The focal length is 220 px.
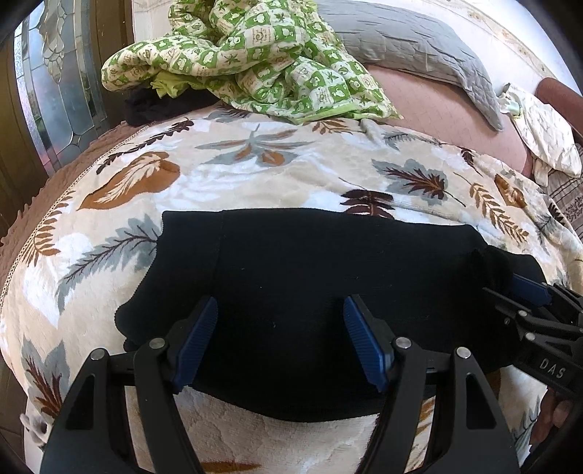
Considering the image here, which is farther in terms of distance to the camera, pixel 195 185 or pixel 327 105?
pixel 327 105

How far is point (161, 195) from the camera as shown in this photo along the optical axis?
0.726ft

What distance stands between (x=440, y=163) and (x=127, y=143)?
0.600 metres

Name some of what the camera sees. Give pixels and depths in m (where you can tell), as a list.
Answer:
- grey pillow (412, 47)
- glazed door (55, 91)
- crumpled green checked quilt (255, 62): 0.311 m
- pink sheet (448, 117): 0.411 m

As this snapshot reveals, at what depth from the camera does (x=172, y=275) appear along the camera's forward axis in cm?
13.2

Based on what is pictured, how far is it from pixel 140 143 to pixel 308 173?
0.320 meters

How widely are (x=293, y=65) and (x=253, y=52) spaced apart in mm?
96

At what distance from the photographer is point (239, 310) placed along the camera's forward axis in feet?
0.406

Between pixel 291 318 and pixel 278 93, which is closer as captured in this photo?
pixel 291 318

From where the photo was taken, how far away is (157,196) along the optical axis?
21.9cm

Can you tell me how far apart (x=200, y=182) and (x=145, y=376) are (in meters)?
0.220

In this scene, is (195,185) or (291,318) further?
(195,185)

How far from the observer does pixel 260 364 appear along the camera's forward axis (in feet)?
0.352

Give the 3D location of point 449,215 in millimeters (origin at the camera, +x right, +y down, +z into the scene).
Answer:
(207, -27, 217)

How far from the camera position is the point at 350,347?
111 mm

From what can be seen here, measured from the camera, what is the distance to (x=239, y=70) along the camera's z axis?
0.330m

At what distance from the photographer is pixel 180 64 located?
0.953ft

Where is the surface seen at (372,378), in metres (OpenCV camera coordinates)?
(0.035, 0.053, 0.068)
